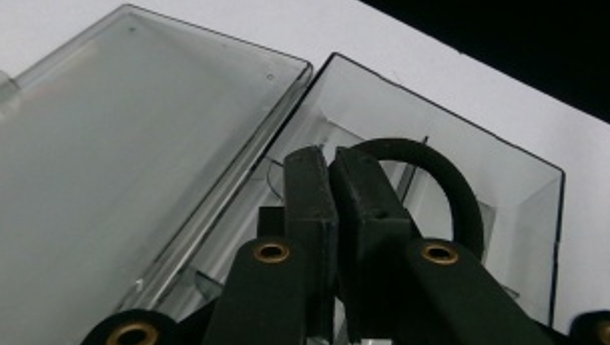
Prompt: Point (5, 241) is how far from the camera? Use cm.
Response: 16.8 cm

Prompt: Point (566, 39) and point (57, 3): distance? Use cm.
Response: 35.7 cm

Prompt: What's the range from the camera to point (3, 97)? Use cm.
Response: 20.0 cm

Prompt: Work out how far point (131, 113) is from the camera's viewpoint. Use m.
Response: 0.215 m

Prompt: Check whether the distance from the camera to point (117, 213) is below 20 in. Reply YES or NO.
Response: YES

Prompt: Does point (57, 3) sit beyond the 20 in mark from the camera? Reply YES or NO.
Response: NO

